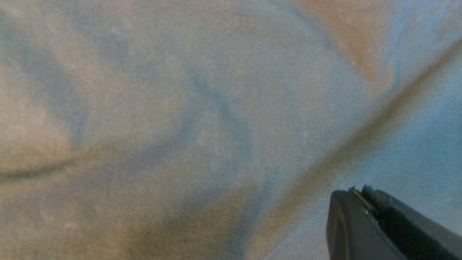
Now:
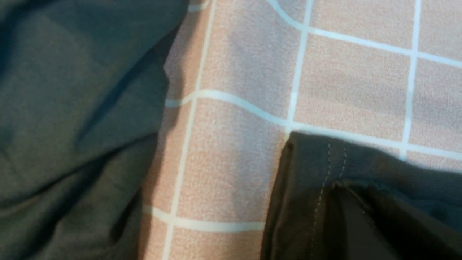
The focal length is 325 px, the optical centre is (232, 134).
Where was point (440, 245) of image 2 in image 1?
on the gripper
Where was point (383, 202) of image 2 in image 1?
on the gripper
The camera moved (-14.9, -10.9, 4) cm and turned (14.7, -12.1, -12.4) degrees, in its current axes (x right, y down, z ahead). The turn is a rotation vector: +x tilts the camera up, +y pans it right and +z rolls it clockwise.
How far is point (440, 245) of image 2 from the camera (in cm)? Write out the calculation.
Match in image 1: it moves with the camera, so can't triangulate
Depth ≈ 8.5 cm
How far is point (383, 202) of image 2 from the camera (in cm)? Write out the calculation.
Match in image 1: it moves with the camera, so can't triangulate
Depth ≈ 10.5 cm
